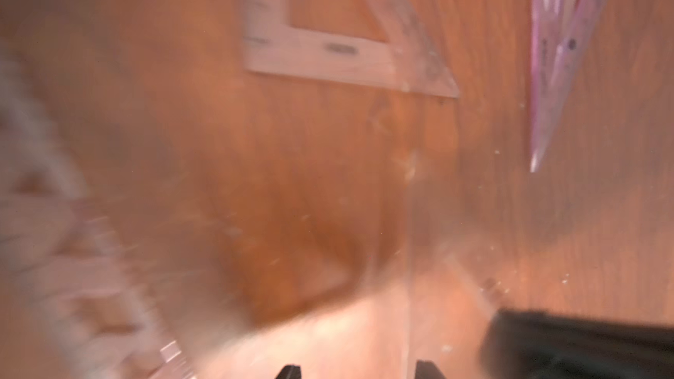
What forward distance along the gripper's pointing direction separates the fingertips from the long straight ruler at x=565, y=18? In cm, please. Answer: In the gripper's forward direction, the gap from the tips to the long straight ruler at x=565, y=18 measures 8.7 centimeters.
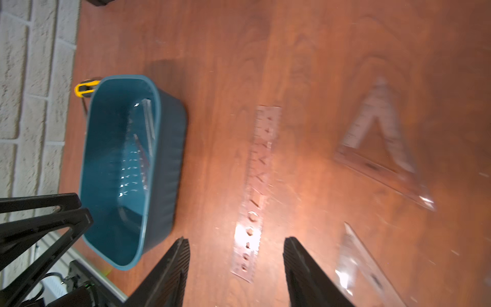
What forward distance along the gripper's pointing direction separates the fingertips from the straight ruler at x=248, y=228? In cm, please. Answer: In the gripper's forward direction, the gap from the tips to the straight ruler at x=248, y=228 measures 9.4 centimeters.
